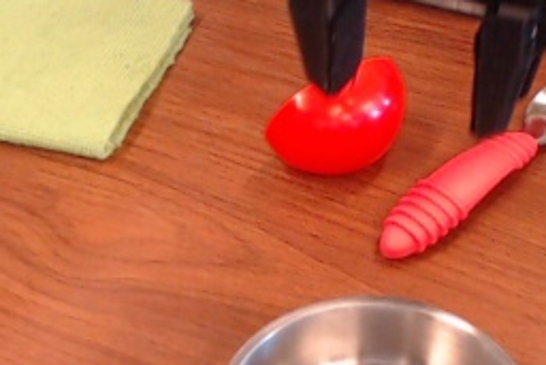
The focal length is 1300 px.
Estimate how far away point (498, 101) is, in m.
0.395
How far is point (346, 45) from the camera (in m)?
0.429
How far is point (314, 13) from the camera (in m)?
0.407
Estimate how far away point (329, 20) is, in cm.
40.9
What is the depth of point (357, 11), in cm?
42.9
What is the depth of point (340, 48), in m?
0.425
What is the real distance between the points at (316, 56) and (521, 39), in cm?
7.3
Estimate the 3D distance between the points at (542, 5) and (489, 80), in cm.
2.8
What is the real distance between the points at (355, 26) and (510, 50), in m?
0.068
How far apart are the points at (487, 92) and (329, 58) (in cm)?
5.5
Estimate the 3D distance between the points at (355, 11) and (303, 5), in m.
0.027
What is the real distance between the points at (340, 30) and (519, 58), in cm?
6.6
